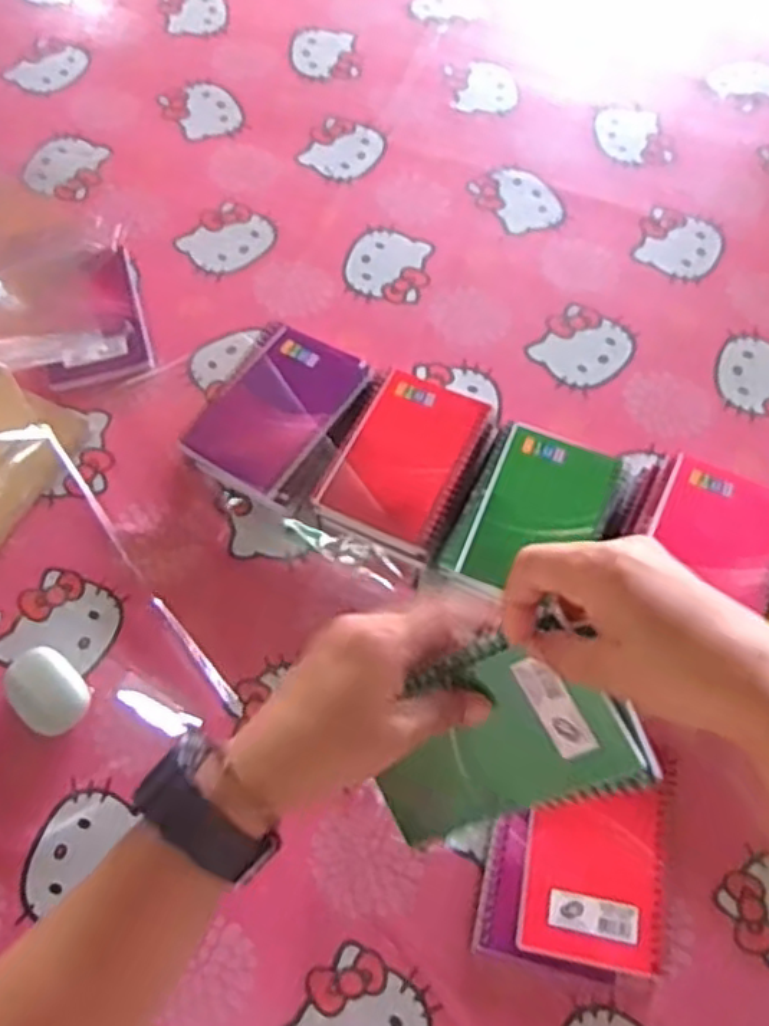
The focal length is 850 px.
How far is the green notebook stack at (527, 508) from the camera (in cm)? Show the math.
Endpoints: (574, 443), (491, 594)
Actual size ≈ 12.2 cm
Size in the image = √((574 − 491)² + (594 − 443)²) = 172 px
Depth = focal length × actual size ÷ size in the image = 850 × 12.2 ÷ 172 = 60.3 cm
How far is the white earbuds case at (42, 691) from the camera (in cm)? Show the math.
Endpoints: (14, 657), (75, 725)
Actual size ≈ 5.9 cm
Size in the image = √((75 − 14)² + (725 − 657)²) = 91 px
Depth = focal length × actual size ÷ size in the image = 850 × 5.9 ÷ 91 = 55.1 cm
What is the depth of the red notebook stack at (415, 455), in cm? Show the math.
Endpoints: (439, 385), (364, 538)
Actual size ≈ 12.4 cm
Size in the image = √((439 − 364)² + (538 − 385)²) = 170 px
Depth = focal length × actual size ÷ size in the image = 850 × 12.4 ÷ 170 = 62.0 cm
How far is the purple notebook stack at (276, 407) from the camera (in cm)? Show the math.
Endpoints: (319, 340), (229, 489)
Actual size ≈ 13.0 cm
Size in the image = √((319 − 229)² + (489 − 340)²) = 174 px
Depth = focal length × actual size ÷ size in the image = 850 × 13.0 ÷ 174 = 63.5 cm
